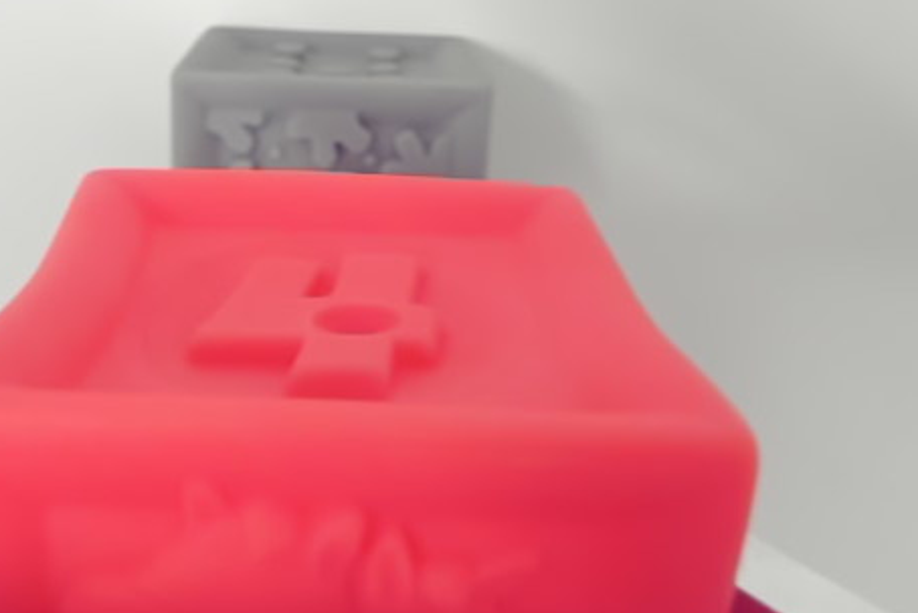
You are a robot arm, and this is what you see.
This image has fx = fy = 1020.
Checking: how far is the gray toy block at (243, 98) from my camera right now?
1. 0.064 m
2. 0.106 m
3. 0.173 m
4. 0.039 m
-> 3.
